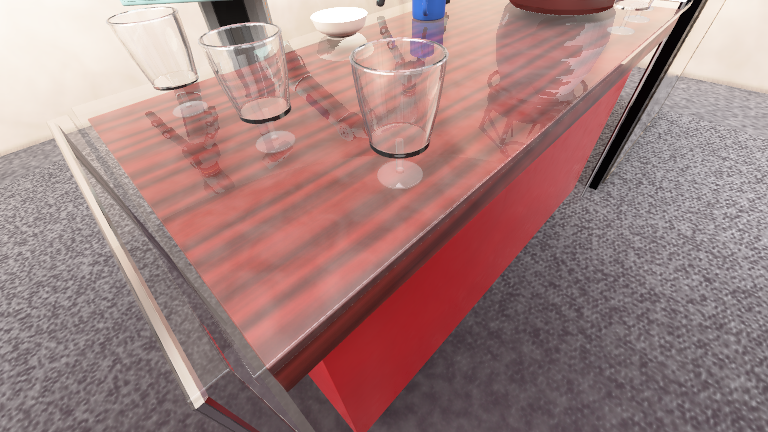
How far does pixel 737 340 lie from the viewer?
98.3cm

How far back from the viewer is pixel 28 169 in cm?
183.1

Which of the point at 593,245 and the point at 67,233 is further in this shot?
the point at 67,233

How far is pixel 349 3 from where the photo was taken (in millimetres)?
3122

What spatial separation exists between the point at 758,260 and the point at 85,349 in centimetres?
240.3

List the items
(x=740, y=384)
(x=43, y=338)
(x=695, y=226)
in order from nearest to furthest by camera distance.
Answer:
(x=740, y=384) → (x=43, y=338) → (x=695, y=226)

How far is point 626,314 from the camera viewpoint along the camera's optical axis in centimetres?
105.8

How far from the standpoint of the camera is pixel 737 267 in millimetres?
1165

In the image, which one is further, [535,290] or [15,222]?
[15,222]

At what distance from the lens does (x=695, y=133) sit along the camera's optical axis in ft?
5.84

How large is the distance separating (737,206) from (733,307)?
1.958 ft

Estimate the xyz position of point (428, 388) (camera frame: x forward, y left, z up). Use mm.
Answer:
(928, -130, -503)

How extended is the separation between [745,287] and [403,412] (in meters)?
1.26

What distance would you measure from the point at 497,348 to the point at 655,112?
67.83 inches

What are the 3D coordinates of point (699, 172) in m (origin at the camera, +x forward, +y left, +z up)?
(1.546, -1.533, 0.211)

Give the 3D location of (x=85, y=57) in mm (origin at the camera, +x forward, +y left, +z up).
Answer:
(2003, 1878, 997)

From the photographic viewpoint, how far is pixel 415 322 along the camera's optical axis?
61.4 cm

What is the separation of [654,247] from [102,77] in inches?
126.54

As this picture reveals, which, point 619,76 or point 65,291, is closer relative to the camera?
point 619,76

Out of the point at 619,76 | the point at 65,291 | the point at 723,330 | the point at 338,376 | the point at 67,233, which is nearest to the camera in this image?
the point at 338,376

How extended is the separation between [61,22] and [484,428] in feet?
9.61

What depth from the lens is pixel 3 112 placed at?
6.134 ft

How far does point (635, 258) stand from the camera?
1.21 meters
